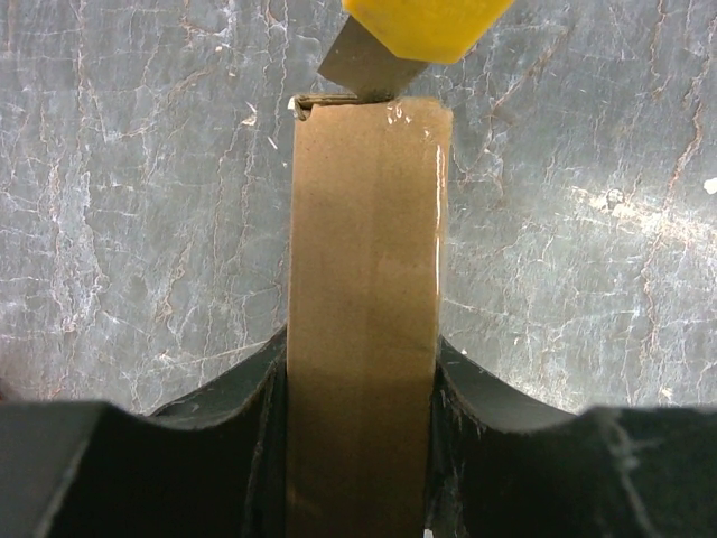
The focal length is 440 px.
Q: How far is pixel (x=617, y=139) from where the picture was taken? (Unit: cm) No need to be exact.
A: Depth: 20 cm.
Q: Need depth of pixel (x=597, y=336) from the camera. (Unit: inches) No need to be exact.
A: Close to 8 in.
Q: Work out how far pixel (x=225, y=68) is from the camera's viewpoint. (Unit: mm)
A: The depth is 233 mm.
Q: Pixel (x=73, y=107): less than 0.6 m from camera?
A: Yes.
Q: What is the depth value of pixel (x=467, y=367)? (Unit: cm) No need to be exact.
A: It's roughly 10 cm from the lens.
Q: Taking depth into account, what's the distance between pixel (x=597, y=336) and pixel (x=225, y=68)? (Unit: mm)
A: approx 234 mm
